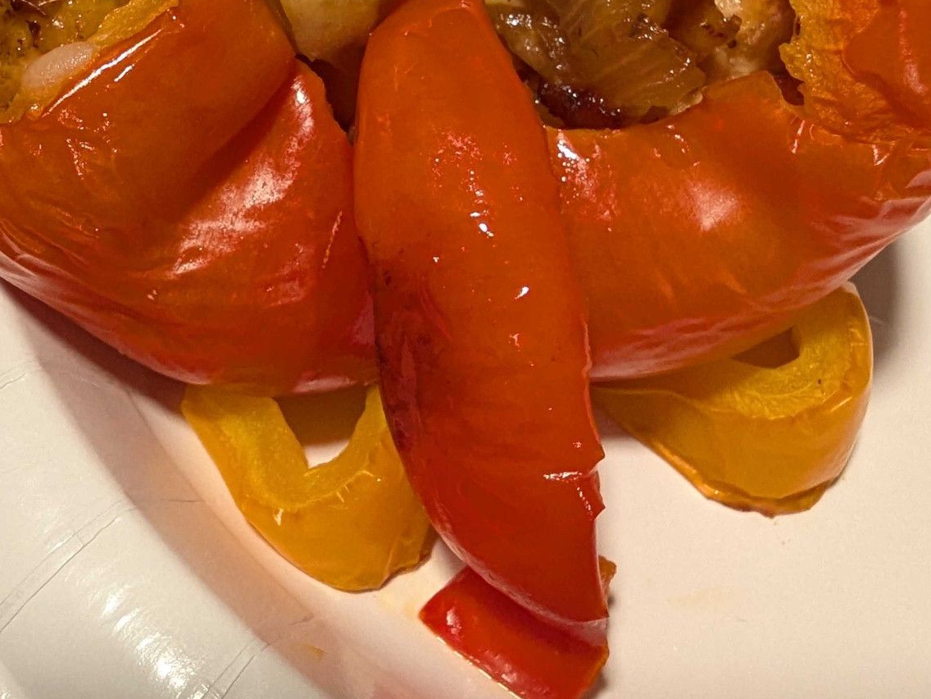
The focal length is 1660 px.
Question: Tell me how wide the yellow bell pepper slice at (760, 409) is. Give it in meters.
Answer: 0.027 m

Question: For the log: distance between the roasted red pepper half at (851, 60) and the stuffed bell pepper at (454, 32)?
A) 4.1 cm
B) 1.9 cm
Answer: A)

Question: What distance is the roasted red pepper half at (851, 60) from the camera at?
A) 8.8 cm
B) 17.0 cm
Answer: B)

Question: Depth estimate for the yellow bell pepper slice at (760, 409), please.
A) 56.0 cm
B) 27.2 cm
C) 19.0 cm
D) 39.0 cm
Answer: C)

